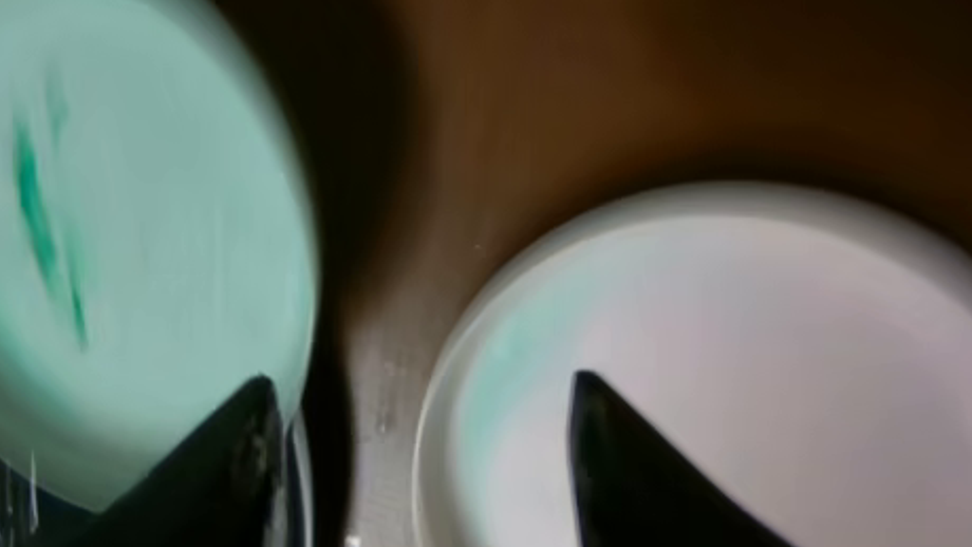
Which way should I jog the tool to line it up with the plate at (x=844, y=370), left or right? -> Right.
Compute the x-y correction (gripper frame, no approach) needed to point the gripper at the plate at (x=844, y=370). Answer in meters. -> 0.130 metres to the right; 0.067 metres down.
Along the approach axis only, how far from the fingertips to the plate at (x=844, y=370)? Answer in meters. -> 0.092 metres.
